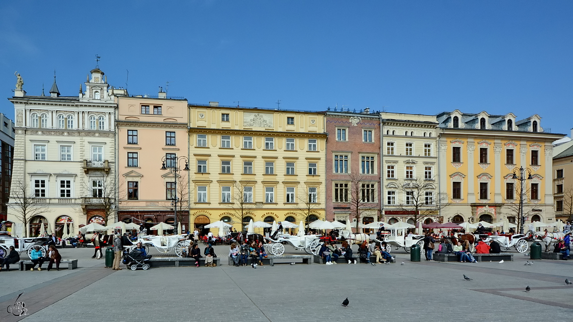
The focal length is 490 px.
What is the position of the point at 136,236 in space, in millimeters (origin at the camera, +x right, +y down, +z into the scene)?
(-11741, 5898, 38594)

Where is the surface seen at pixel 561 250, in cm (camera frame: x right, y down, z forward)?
(1495, 488, 2681)

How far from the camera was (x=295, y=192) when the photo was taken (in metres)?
52.9

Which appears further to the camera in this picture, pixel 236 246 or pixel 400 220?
pixel 400 220

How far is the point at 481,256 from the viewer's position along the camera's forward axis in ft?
83.0

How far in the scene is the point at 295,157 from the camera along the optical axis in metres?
53.2

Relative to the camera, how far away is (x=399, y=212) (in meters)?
55.1

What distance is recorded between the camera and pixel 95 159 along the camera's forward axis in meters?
48.2

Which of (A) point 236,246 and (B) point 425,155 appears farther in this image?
(B) point 425,155

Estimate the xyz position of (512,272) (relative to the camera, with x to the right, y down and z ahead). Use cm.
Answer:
(894, 443, 1956)

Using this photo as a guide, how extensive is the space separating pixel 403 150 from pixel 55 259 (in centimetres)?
4239

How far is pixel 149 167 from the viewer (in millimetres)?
49531

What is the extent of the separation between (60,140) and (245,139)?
18.0 meters

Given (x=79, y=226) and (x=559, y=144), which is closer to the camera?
(x=79, y=226)

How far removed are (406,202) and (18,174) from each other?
39693mm

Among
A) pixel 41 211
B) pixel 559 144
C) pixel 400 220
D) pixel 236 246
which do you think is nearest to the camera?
pixel 236 246

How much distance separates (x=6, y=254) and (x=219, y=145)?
2877 centimetres

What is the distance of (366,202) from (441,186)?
9434 mm

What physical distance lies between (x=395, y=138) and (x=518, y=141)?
624 inches

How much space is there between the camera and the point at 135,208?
159ft

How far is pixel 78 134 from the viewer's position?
47656 mm

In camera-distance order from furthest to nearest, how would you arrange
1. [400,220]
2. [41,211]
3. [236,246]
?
[400,220]
[41,211]
[236,246]

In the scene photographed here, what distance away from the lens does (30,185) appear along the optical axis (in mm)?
46250
